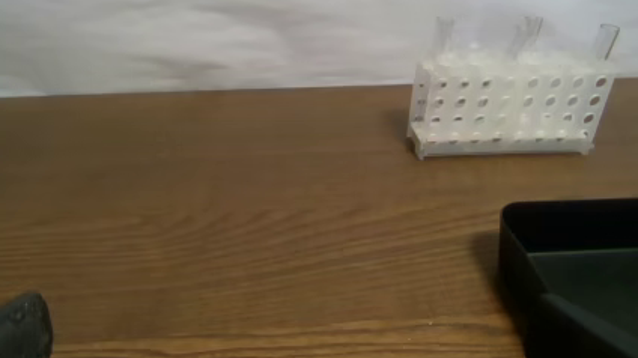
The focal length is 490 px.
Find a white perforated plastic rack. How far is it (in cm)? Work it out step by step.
Location: (503, 104)
Endpoints: (412, 91), (611, 83)
Apparent size = √((611 - 412)² + (91 - 83)²) = 199 px
Physical size ≈ 18.0 cm
Depth = focal length · physical size / apparent size = 490 · 18.0 / 199 = 44.3 cm
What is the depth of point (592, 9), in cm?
61.5
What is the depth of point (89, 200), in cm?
42.5
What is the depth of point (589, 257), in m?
0.358
